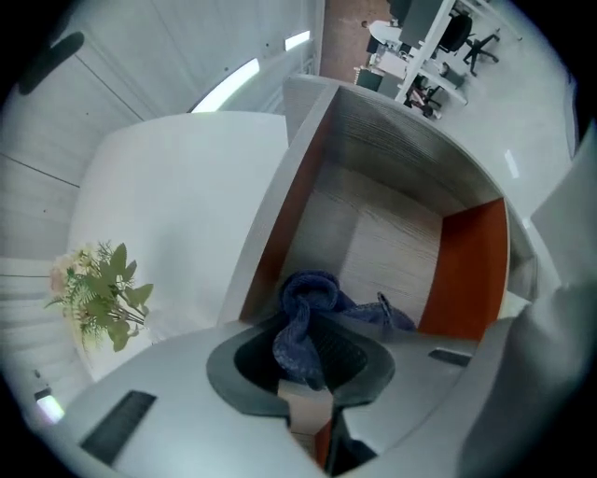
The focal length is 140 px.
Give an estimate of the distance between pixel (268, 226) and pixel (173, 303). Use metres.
0.272 metres
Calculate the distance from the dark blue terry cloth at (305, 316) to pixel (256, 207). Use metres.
0.177 metres
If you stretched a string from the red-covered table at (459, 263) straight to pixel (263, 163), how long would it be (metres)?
not in frame
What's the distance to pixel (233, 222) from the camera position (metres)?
0.213 metres
